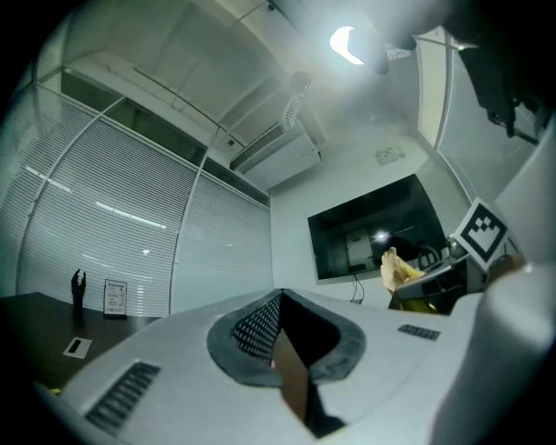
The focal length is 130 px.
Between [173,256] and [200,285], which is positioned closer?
[173,256]

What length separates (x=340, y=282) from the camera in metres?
1.28

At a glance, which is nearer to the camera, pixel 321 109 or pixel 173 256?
pixel 173 256

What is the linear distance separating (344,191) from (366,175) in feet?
1.28

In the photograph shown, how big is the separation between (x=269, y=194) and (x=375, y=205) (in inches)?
71.01

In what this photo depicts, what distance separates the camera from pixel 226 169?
169.6cm

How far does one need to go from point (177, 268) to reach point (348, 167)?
2.38m

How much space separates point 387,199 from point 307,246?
1074 millimetres

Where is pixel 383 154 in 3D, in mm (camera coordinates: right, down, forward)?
(1497, -1005, 1488)

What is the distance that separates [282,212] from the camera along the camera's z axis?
213.7 centimetres

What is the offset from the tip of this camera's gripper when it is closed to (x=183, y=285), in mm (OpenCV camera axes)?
(-825, 474, 791)

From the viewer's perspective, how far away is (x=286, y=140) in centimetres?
149.1

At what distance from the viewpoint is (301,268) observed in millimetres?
1618

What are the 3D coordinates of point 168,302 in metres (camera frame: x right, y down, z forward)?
(-0.882, 0.632, 0.755)

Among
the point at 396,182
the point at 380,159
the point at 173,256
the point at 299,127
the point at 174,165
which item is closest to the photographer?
the point at 173,256

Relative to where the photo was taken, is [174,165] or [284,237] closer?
[174,165]

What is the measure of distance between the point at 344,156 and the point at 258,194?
60.87 inches

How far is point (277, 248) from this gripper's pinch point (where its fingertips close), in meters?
1.87

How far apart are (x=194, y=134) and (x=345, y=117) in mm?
2296

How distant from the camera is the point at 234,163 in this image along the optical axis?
181.2cm

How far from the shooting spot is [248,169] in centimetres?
188.3

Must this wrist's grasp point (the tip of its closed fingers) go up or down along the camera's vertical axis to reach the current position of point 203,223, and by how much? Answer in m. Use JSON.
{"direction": "up", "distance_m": 0.047}

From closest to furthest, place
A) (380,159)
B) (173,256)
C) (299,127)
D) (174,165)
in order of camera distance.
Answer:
(173,256)
(174,165)
(299,127)
(380,159)

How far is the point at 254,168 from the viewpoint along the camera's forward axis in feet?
6.12

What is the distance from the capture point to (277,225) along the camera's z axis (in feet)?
6.90

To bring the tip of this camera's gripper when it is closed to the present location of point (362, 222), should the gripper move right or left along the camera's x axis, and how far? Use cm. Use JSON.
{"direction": "right", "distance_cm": 78.6}

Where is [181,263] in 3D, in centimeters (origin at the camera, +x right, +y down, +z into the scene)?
(-85.3, 34.9, 94.4)
